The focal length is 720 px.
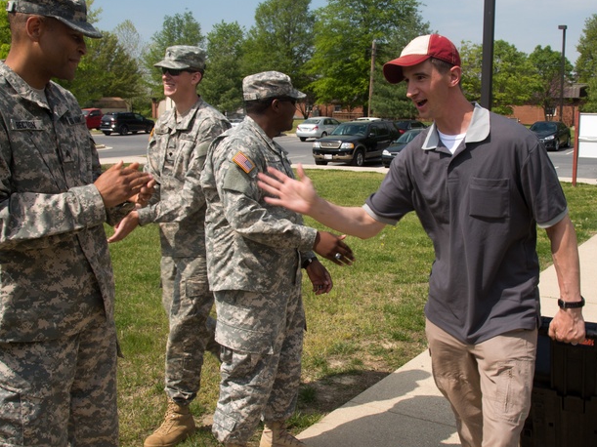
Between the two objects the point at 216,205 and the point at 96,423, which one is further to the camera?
the point at 216,205

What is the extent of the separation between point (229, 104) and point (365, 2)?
14.8 m

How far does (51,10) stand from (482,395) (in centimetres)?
217

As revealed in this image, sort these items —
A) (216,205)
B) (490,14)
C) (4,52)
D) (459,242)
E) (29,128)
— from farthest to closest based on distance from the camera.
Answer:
(4,52), (490,14), (216,205), (459,242), (29,128)

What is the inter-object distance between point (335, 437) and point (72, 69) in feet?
8.32

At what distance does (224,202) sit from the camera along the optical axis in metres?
3.37

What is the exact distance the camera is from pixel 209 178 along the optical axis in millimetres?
3585

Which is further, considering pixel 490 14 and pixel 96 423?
pixel 490 14

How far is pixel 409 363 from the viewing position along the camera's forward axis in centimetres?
530

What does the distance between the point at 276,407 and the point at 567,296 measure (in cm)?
160

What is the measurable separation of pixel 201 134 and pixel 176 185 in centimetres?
33

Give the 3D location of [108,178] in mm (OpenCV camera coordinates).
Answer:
(-633, -152, 2380)

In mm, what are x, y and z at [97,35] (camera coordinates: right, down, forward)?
(-704, -658, 2500)

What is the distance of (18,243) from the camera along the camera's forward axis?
2.22 metres

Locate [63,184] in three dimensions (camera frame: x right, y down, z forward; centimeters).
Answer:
(-82, -14, 249)

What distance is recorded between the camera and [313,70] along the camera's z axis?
66.5m

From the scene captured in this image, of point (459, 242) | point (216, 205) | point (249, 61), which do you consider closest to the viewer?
point (459, 242)

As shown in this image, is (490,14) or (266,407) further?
(490,14)

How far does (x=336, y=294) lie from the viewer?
282 inches

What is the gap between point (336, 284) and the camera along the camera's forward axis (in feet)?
24.8

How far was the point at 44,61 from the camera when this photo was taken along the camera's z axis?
2437mm

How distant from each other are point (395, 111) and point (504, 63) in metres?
23.9

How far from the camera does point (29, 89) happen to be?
240cm
